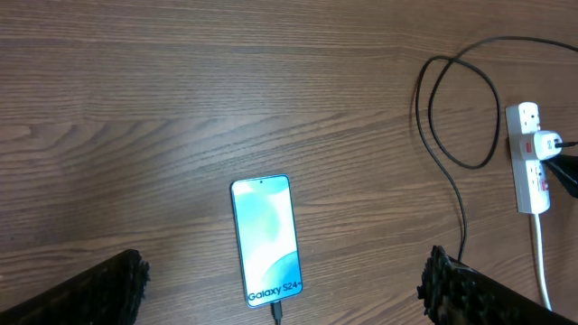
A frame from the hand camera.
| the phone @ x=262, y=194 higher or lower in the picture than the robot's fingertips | higher |
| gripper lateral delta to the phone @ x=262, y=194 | left 3cm |
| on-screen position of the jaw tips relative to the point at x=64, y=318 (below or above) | above |
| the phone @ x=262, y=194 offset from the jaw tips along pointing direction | 24cm |
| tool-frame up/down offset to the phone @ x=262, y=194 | down 13cm |
